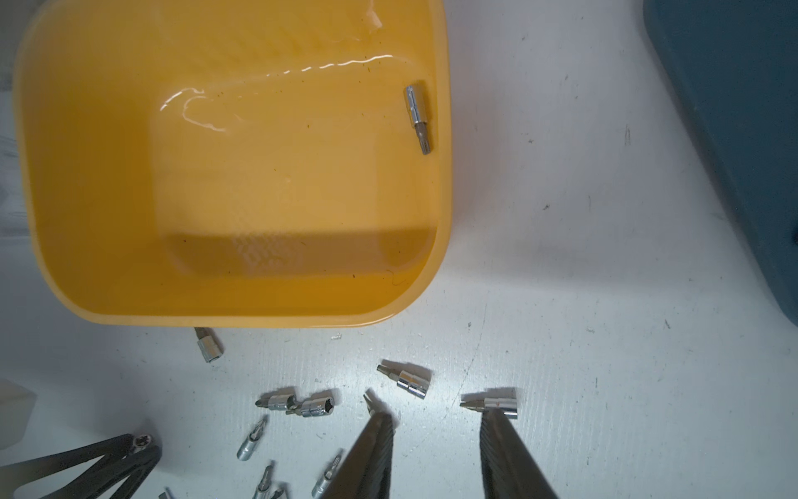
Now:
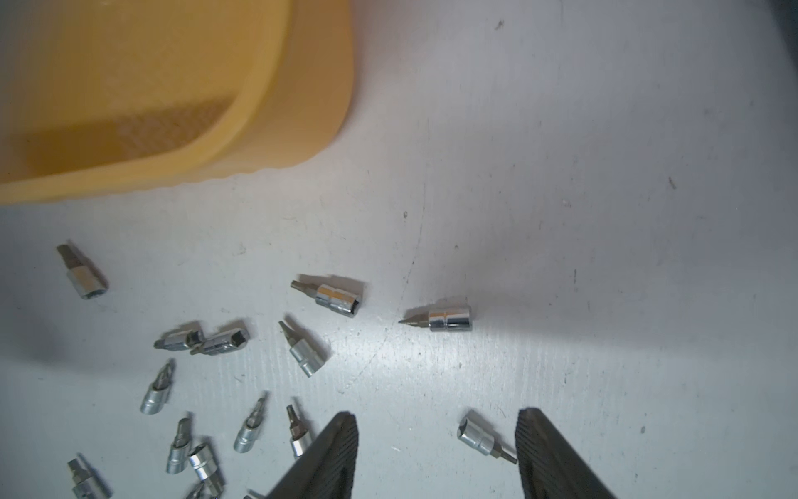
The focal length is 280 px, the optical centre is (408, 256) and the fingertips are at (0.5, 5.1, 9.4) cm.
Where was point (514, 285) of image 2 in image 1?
[550, 385]
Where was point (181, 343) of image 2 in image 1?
[282, 405]
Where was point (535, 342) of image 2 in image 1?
[564, 430]
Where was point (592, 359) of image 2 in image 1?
[609, 447]
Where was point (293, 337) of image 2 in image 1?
[371, 407]
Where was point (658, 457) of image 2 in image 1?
out of view
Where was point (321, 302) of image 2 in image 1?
[401, 385]
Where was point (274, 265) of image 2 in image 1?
[362, 350]
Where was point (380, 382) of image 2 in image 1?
[437, 450]
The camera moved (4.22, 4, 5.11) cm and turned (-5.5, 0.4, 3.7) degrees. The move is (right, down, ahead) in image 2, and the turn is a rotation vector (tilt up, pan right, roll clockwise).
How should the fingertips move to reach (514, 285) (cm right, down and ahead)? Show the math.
Match in image 1: (550, 385)
Lens distortion: small, but non-square pixels can throw off triangulation
Depth: about 13.5 cm
Right of the camera = (x - centre x) * depth / focal length = (514 - 408) * 13.5 / 280 = 5.1 cm
Down from the camera = (y - centre y) * depth / focal length = (285 - 256) * 13.5 / 280 = 1.4 cm
From the fingertips = (right, down, depth) - fingertips = (5.1, 1.4, 13.5) - (0.5, 5.1, 9.4) = (4.6, -3.7, 4.1) cm
Between the fingers? no
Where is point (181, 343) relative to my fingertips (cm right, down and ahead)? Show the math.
Match in image 1: (282, 405)
Lens distortion: small
Corrected for the turn = (282, 405) rotated by (5.5, -0.4, -3.7) degrees = (294, 380)
Shift in x = 294 - 181 = 113 px
Pixels from centre = 294 - 408 = -114 px
Depth = (focal length * move right - pixels from centre * move ahead) / shift = (280 * 4.22 - (-114) * 5.11) / 113 = (1181.6 - (-582.54)) / 113 = 1764.14 / 113 = 15.6 cm
Right of the camera: about -12.8 cm
Down from the camera: about 4.5 cm
From the fingertips = (right, down, depth) - fingertips = (-12.8, 4.5, 15.6) - (0.5, 5.1, 9.4) = (-13.3, -0.6, 6.2) cm
Between the fingers? no
